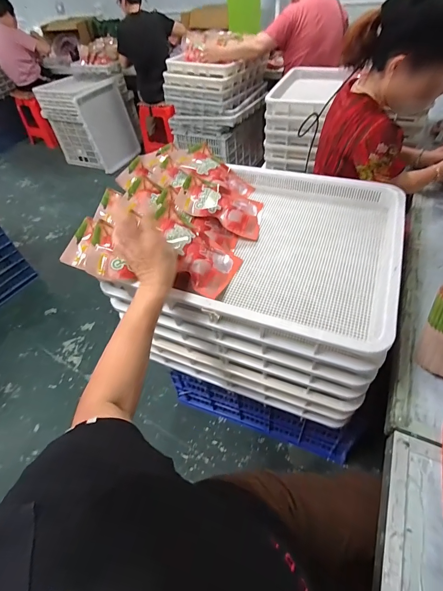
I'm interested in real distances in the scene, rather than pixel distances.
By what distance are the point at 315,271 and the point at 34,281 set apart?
5.789ft

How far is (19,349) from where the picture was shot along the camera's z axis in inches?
67.24

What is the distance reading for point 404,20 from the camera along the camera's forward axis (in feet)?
2.19

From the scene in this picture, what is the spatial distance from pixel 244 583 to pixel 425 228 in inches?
38.86

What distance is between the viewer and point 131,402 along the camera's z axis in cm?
46.5

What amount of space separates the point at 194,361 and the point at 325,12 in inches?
78.79

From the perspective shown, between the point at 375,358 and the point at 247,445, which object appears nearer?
the point at 375,358

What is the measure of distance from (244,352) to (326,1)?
6.565 ft

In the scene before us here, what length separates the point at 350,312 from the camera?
0.59m

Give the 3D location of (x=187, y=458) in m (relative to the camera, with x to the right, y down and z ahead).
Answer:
(-0.124, 0.603, 1.194)

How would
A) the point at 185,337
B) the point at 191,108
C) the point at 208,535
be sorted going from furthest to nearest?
1. the point at 191,108
2. the point at 185,337
3. the point at 208,535

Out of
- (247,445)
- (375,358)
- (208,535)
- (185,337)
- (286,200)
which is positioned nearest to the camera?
(375,358)

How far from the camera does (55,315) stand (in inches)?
69.38

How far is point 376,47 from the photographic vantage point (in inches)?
28.85

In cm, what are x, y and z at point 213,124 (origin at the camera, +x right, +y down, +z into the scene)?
(-5.4, -116.7, 201.6)

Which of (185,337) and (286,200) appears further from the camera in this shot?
(286,200)

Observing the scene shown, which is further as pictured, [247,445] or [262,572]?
[247,445]

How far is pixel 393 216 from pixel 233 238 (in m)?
0.37

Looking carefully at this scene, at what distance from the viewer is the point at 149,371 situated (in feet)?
4.45

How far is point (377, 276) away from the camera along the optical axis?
2.026 ft

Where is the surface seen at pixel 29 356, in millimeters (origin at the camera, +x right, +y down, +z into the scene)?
(-946, 294, 1567)

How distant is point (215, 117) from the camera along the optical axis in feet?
6.46

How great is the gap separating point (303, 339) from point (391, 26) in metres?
0.79
